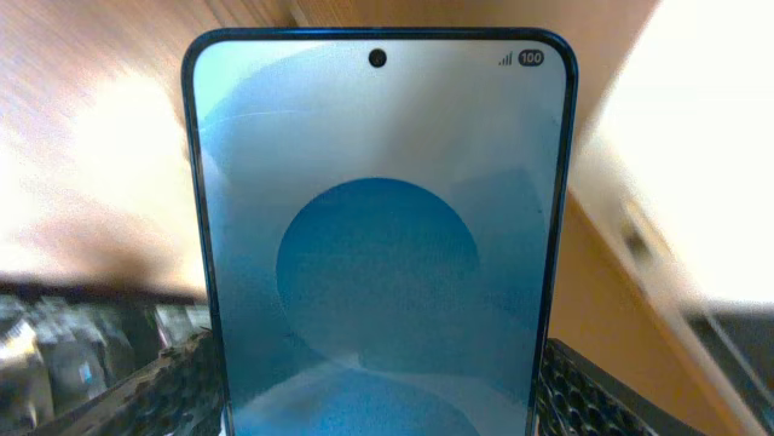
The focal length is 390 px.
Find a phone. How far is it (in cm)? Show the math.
Pixel: (380, 135)
Endpoints: (201, 232), (558, 232)
Apparent size = 558 − 201 = 357 px
Real size ≈ 7.5 cm
Distance from the camera = focal length × real size / apparent size = 390 × 7.5 / 357 = 8.2 cm
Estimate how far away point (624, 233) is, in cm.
79.5
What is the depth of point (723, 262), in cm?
57.1
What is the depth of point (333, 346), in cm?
8.9
